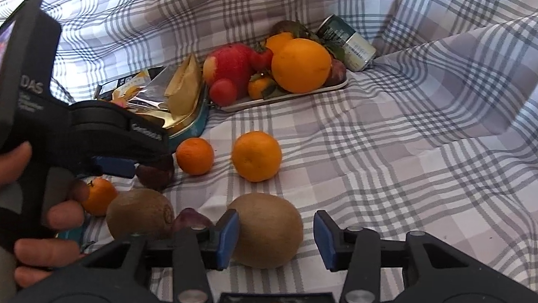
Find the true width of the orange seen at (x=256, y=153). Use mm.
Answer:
43 millimeters
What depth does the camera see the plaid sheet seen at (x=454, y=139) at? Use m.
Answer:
0.247 meters
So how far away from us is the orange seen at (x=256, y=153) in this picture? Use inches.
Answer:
9.5 inches
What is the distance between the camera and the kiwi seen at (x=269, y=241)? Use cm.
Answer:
16.7 centimeters
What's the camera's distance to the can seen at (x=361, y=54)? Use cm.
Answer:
40.8 centimeters
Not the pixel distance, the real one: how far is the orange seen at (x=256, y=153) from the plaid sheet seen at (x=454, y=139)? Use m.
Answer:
0.194 meters
